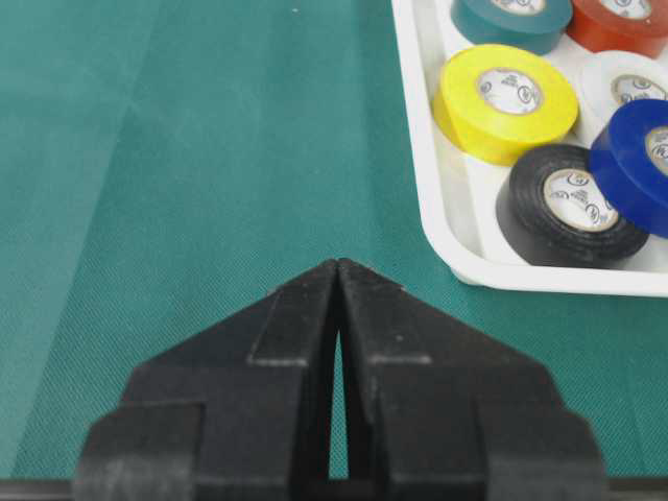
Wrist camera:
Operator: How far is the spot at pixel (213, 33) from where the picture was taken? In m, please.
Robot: ~0.380 metres.
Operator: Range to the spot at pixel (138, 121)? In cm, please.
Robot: ~33.4 centimetres.
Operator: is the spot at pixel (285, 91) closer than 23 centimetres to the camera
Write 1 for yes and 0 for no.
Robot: 0
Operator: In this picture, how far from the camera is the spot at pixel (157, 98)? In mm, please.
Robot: ~345 millimetres.
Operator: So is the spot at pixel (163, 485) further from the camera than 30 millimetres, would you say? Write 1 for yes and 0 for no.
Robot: 1
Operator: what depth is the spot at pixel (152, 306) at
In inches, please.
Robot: ~10.9 inches.
